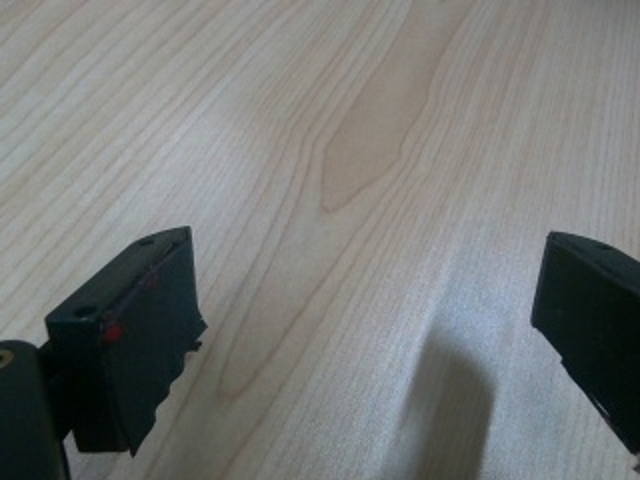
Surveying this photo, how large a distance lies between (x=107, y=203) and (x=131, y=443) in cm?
7.6

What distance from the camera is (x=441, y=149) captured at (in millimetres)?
148

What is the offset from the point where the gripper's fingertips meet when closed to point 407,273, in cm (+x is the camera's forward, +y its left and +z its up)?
(0.9, -1.3, -0.2)

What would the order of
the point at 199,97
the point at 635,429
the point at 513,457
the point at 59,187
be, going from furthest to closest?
the point at 199,97 > the point at 59,187 > the point at 513,457 > the point at 635,429

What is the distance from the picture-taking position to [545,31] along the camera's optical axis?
0.191 m

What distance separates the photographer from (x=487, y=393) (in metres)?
0.108

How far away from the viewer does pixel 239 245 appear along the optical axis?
121 mm

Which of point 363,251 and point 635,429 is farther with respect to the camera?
point 363,251

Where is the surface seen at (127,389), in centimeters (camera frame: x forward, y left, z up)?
(6.5, 2.9, -2.2)

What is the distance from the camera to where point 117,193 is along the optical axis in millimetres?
124

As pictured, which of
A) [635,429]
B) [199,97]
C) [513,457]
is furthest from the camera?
[199,97]

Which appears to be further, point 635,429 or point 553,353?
point 553,353

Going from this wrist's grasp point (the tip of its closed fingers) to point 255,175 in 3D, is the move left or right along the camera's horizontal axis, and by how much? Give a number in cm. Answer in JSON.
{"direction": "left", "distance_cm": 3.1}

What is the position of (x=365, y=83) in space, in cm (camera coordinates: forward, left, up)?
(16.0, -1.7, 5.8)

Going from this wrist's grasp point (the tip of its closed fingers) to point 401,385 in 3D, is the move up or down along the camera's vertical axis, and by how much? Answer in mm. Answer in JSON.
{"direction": "down", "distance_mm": 28}

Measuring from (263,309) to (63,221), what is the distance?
2.35 inches

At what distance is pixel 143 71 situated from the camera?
14.9 cm

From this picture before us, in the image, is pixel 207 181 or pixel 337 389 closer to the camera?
pixel 337 389

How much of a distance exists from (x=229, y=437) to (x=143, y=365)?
0.037 metres

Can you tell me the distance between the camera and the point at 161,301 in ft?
0.246

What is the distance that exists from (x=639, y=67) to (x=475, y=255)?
13.6cm

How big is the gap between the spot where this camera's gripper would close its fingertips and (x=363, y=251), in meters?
0.012

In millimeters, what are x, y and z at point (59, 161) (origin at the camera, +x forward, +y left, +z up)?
(127, 76, 23)

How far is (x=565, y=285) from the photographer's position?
85 mm

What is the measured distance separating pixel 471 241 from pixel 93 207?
0.110 metres

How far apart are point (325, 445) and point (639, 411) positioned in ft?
0.201

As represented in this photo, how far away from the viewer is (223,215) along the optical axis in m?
0.125
